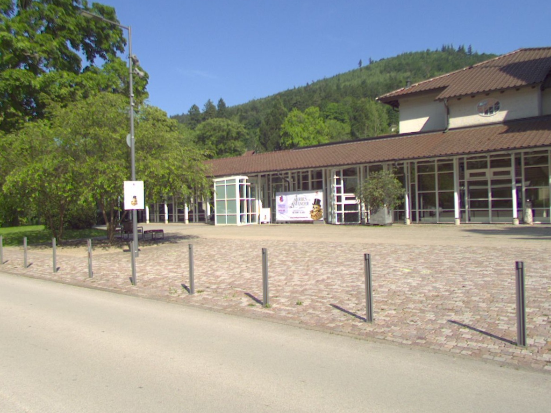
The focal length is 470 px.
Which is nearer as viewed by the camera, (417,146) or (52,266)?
(52,266)

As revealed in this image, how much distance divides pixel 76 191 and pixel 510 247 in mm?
14065

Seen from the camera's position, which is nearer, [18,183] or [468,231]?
[18,183]

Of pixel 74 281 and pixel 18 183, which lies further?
pixel 18 183

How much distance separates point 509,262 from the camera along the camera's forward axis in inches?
428

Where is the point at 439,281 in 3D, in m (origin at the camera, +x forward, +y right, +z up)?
(9.16, 3.01, -1.35)

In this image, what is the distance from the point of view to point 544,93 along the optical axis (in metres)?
26.8

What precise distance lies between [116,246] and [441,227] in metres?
14.8

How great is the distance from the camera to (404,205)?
27.3 meters

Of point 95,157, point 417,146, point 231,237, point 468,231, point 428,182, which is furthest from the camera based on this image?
point 428,182

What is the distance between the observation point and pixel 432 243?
15268 mm

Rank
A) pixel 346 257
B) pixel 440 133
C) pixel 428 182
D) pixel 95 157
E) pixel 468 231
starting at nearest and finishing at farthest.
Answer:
pixel 346 257, pixel 95 157, pixel 468 231, pixel 440 133, pixel 428 182

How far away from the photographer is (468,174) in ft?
79.9

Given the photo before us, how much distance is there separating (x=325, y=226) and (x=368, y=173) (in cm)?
371

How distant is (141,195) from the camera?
14.1 m

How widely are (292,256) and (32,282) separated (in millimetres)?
6866

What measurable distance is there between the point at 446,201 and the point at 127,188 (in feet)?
75.7

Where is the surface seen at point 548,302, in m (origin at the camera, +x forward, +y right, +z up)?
(7.24, 3.87, -1.33)

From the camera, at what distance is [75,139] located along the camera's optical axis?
15.7m

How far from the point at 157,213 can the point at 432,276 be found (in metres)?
11.5

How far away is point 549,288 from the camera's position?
27.1 feet

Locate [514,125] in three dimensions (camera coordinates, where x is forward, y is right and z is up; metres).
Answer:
(25.76, 12.15, 4.04)

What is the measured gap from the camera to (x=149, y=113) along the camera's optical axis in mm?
16832
